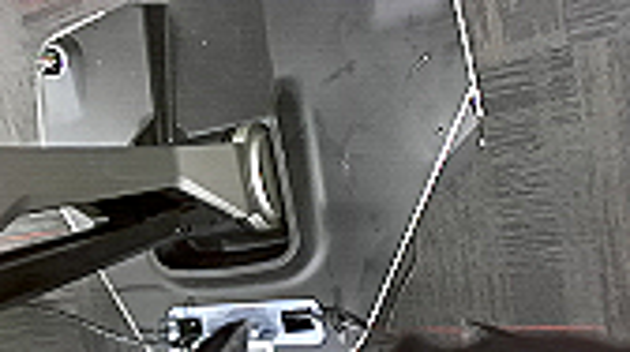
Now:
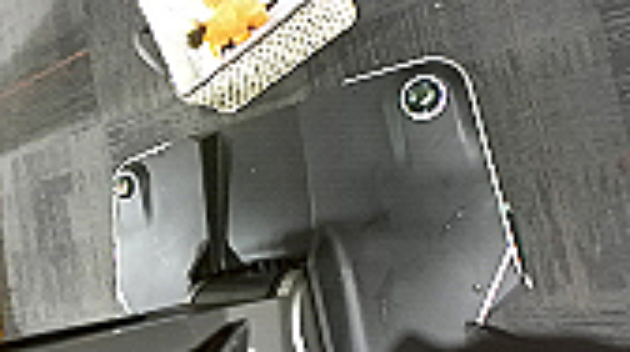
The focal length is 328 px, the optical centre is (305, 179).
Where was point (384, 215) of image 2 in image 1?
[348, 66]
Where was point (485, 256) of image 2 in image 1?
[448, 97]
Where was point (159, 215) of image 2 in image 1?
[94, 94]
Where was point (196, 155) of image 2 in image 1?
[139, 22]
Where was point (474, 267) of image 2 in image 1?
[437, 109]
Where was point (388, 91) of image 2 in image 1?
out of view
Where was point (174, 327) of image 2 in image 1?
[115, 158]
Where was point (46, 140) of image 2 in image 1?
out of view
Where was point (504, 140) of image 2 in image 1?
hidden
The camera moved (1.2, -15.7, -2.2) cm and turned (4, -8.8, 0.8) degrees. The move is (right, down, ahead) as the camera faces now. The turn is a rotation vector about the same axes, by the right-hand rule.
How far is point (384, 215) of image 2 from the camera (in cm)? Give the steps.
Match in image 1: (348, 66)
Lens distortion: small
Without the rotation = (348, 66) rotated by (-4, 8.8, -0.8) degrees = (398, 87)
Disparity in y = 87 − 215 = -128 px
Pixels from centre = 87 − 179 = -92 px
Depth = (focal length × move down − pixels from centre × move ahead) ÷ disparity = (328 × (-15.7) − (-92) × (-2.2)) ÷ (-128) = (-5149.6 − 202.4) ÷ (-128) = -5352 ÷ (-128) = 41.8 cm
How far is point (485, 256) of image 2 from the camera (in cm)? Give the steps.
Match in image 1: (448, 97)
Lens distortion: small
Without the rotation = (448, 97) rotated by (-4, 8.8, -0.8) degrees = (509, 113)
Disparity in y = 113 − 256 = -143 px
Pixels from centre = 113 − 179 = -66 px
Depth = (focal length × move down − pixels from centre × move ahead) ÷ disparity = (328 × (-15.7) − (-66) × (-2.2)) ÷ (-143) = (-5149.6 − 145.2) ÷ (-143) = -5294.8 ÷ (-143) = 37.0 cm
